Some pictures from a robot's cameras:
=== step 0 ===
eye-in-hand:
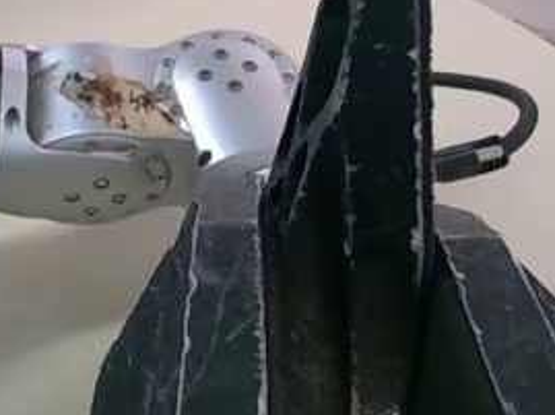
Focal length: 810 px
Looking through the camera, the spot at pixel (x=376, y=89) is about 7 cm away.
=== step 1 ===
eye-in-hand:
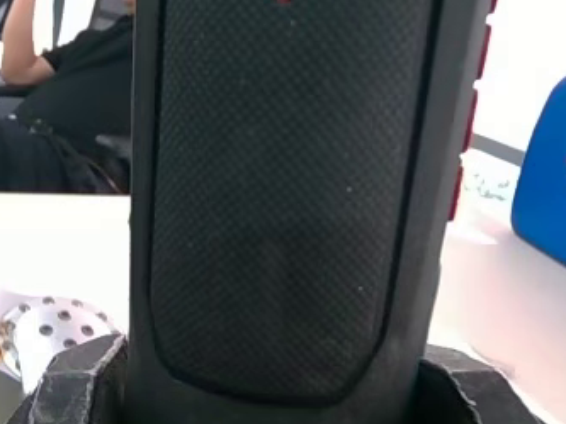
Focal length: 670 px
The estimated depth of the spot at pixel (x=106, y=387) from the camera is 7 cm.
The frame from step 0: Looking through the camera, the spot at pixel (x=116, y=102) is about 27 cm away.
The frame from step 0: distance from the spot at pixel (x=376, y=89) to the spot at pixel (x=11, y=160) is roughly 20 cm
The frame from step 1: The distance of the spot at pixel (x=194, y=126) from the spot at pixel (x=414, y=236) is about 2 cm.
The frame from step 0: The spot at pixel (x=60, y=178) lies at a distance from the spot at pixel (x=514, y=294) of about 21 cm.
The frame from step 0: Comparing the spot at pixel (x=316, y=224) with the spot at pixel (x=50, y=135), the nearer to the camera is the spot at pixel (x=316, y=224).
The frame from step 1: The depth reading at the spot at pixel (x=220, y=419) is 7 cm.
